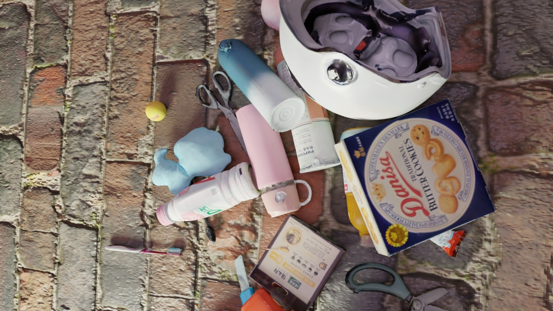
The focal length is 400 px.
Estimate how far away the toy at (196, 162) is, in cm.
76.0
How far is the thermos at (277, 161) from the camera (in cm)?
69.8
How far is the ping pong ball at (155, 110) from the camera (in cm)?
79.6
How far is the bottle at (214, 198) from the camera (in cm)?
72.6
